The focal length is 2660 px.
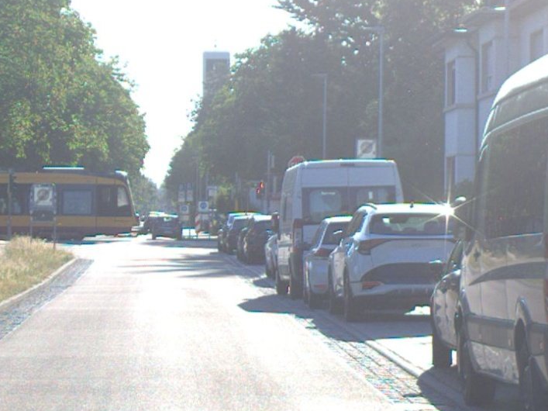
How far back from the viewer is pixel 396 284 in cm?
3656

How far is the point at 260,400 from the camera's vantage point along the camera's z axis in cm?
2144

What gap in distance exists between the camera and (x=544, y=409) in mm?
20936

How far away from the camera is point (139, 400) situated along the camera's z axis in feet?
69.5

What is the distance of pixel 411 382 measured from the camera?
968 inches

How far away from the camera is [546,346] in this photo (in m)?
18.2

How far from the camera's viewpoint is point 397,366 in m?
27.2

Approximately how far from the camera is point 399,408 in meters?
21.1

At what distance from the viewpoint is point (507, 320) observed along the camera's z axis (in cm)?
2007
